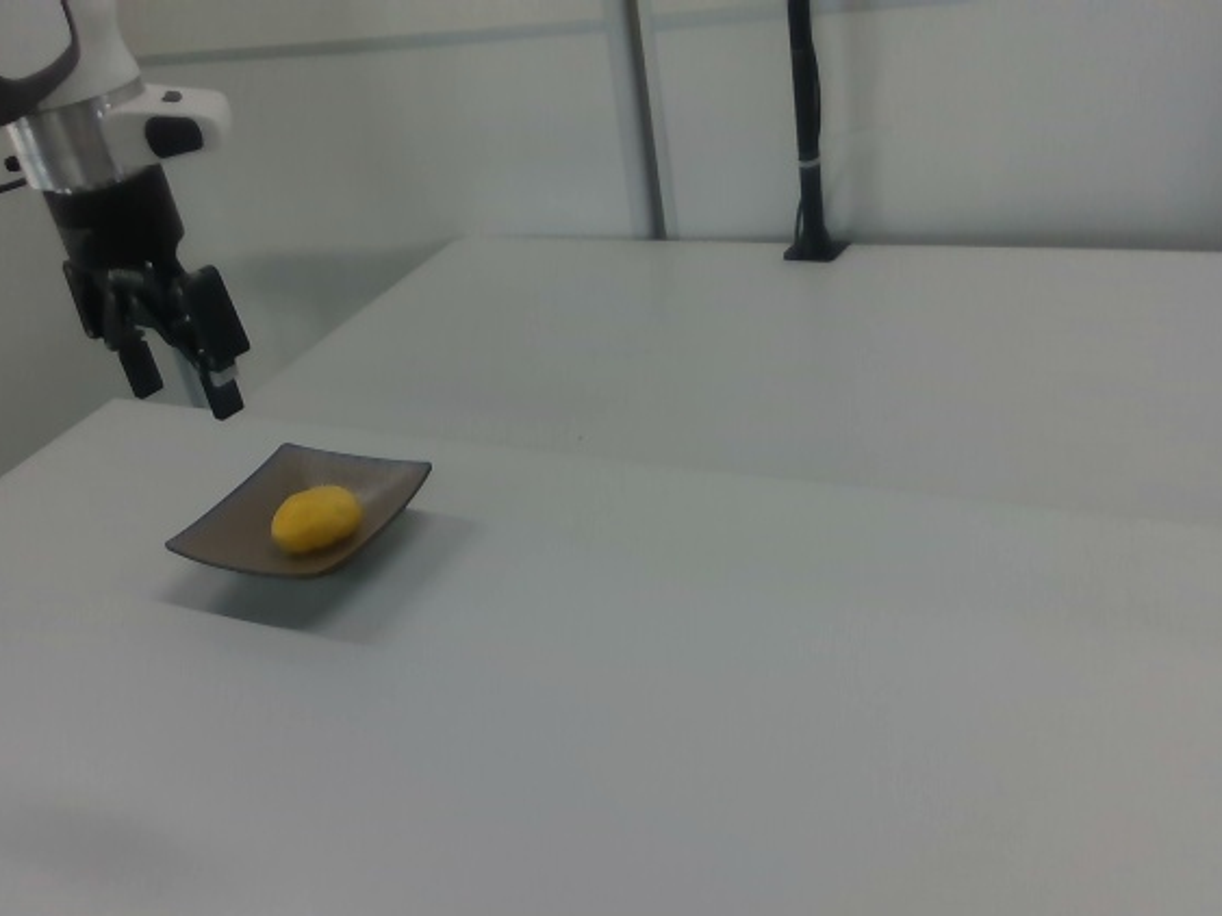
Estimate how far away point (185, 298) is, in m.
0.827
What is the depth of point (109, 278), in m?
0.876
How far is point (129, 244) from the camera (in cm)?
82.3
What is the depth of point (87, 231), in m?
0.816
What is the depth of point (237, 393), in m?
0.882
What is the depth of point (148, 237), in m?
0.828
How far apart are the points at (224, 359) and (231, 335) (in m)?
0.019
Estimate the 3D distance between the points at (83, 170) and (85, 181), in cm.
0.7
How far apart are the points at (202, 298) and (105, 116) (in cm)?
12.0
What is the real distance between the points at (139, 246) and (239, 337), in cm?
8.2
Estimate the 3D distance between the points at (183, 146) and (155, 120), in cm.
2.2
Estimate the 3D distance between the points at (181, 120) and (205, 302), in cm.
11.1
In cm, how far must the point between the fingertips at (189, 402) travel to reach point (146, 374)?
4.6
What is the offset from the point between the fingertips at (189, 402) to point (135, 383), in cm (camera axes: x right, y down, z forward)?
-4.2, -1.5, 1.4
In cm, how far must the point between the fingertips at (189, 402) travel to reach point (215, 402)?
5.2
